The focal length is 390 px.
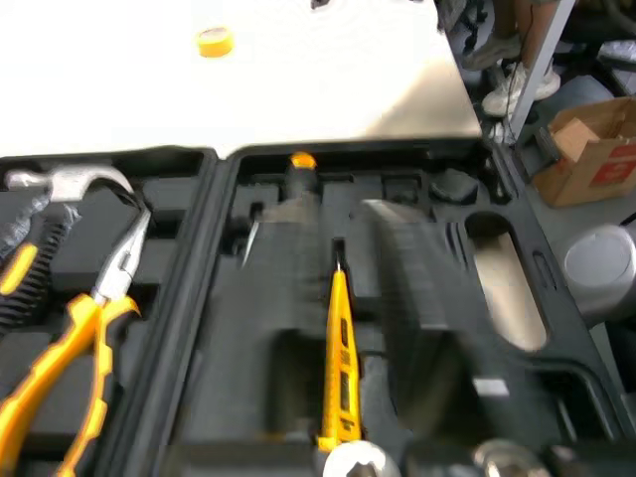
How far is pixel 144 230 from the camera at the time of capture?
23.7 cm

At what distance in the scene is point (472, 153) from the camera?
26.5cm

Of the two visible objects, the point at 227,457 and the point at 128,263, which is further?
the point at 128,263

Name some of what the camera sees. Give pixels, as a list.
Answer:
- tester pen (341, 349)

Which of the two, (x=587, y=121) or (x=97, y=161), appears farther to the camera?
(x=587, y=121)

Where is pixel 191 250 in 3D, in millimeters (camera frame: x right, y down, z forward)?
(-73, 7, 224)

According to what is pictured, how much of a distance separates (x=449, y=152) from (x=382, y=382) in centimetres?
16.3

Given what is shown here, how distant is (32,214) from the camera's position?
244 millimetres

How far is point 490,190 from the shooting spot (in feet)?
0.823

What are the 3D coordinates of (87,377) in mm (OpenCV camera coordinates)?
(-111, 67, 187)

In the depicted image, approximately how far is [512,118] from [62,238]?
1363 mm

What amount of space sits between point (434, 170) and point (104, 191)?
0.224 m

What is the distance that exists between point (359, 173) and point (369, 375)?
14.3cm

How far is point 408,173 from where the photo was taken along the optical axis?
0.893 ft

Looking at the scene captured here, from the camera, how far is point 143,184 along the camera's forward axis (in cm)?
27.1

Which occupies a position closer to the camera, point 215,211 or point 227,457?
point 227,457

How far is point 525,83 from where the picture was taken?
4.006 ft

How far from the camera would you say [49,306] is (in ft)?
0.728
